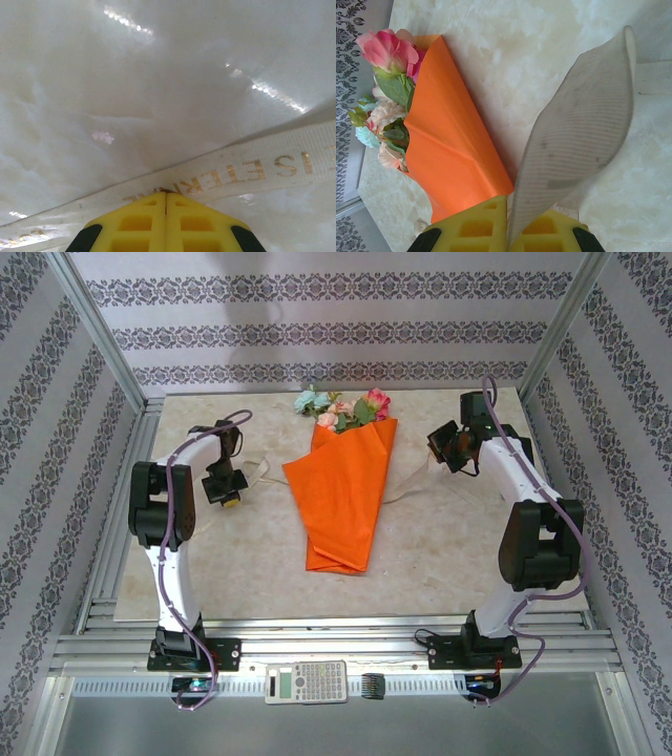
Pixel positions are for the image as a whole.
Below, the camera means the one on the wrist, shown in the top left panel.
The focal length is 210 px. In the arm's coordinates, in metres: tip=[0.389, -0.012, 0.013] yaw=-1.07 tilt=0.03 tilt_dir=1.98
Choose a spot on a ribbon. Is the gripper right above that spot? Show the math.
Ribbon: pixel (252, 171)
Where the gripper would land: (166, 202)
Gap right in the picture ≈ 0.034 m
Gap up in the picture ≈ 0.020 m
Picture right, in the arm's axes = (cos(yaw), sin(yaw)) = (cos(-1.07), sin(-1.07)) = (0.480, -0.877)
Picture up, in the arm's axes = (-sin(yaw), cos(yaw)) = (0.877, 0.480)
Move = gap right × picture right + gap up × picture up = 0.034 × (0.480, -0.877) + 0.020 × (0.877, 0.480) = (0.034, -0.020) m
Target = tip + move = (0.389, -0.012) + (0.034, -0.020) = (0.423, -0.032) m
Length of the move = √(0.034² + (-0.020)²) = 0.039 m
Lined up (within 0.02 m)? 0.039 ≥ 0.02, so no
